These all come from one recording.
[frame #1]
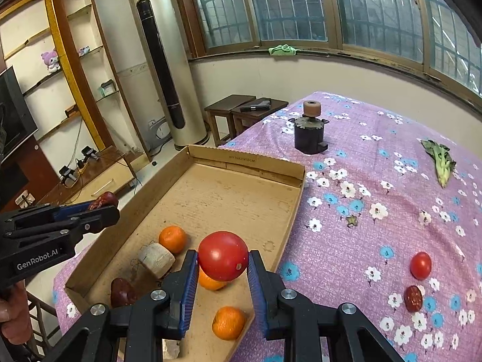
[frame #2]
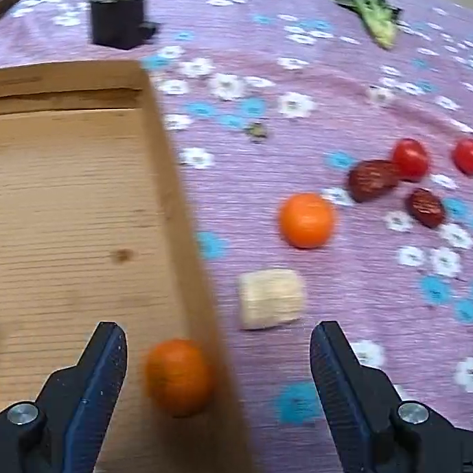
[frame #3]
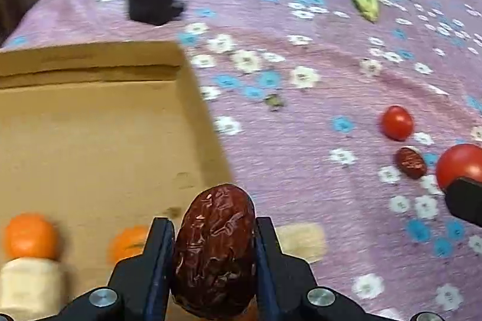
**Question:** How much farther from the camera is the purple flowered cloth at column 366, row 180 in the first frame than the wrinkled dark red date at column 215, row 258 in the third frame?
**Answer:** 16.1cm.

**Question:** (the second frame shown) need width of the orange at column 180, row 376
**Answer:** About 2.9cm.

